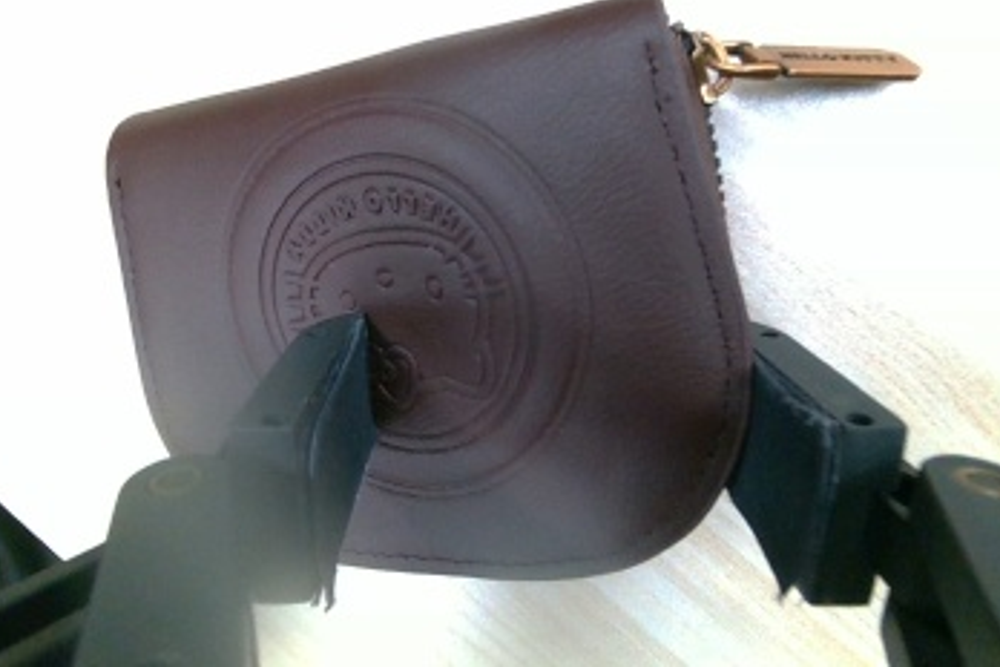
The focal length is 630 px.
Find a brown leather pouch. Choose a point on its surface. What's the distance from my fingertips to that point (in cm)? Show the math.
Where the fingertips would meet: pixel (528, 357), depth ≈ 11.2 cm
Brown leather pouch: pixel (455, 185), depth ≈ 9.4 cm
Ahead = object depth - fingertip depth = 9.4 - 11.2 = -1.8 cm
Right of the fingertips ≈ -1.2 cm
Down from the fingertips ≈ -2.7 cm
Straight-line distance = √(ahead² + right² + down²) = √((-1.8)² + (-1.2)² + (-2.7)²) = 3.5 cm
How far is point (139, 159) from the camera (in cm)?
10.9
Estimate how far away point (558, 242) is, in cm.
9.2
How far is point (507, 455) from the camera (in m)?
0.103
